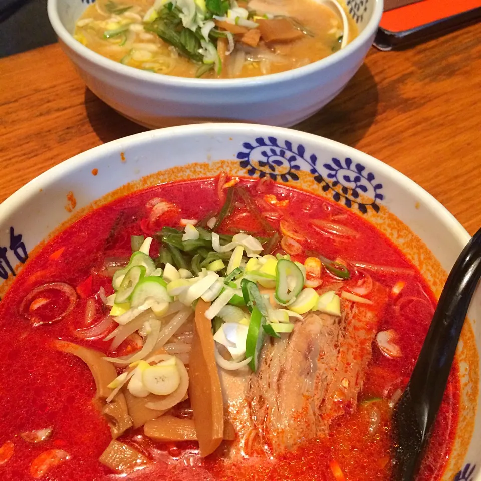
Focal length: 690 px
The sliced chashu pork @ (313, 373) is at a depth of 26.5 centimeters.
